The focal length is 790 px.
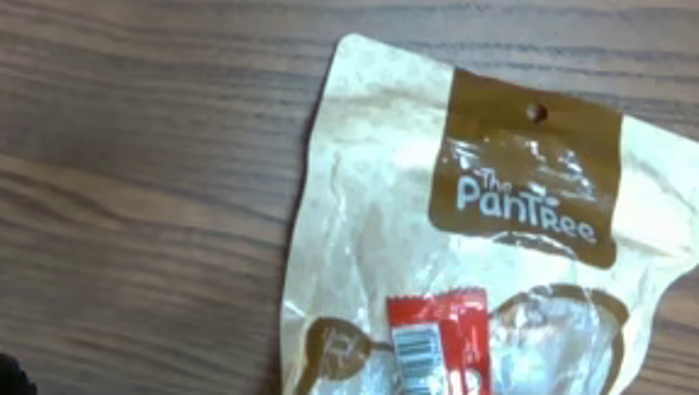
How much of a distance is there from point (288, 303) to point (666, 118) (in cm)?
16.2

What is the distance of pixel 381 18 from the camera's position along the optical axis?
286 mm

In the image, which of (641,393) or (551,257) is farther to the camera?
(641,393)

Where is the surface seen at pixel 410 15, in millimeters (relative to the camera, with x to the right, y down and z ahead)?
(23, -67, 287)

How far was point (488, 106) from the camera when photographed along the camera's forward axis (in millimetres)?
284

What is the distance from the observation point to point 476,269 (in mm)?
267

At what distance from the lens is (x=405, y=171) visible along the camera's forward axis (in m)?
0.27

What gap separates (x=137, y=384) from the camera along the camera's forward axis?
28.6 cm

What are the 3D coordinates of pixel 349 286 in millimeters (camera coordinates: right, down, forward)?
(1, 30, 274)

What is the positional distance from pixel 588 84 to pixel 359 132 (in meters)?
0.10

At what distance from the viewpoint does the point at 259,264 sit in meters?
0.29

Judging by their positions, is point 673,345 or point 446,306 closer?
point 446,306

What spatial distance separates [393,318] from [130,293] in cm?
9.0

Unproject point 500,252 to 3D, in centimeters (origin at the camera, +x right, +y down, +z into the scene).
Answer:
(5.2, 1.8, 26.7)

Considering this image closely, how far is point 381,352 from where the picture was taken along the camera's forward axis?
0.27m

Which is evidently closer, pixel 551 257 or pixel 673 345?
pixel 551 257

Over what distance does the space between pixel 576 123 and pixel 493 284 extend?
0.229 feet

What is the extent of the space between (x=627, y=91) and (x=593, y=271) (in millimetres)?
77

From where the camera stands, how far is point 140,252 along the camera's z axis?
283 mm

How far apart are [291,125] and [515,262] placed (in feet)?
0.30

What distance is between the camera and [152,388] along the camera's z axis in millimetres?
287
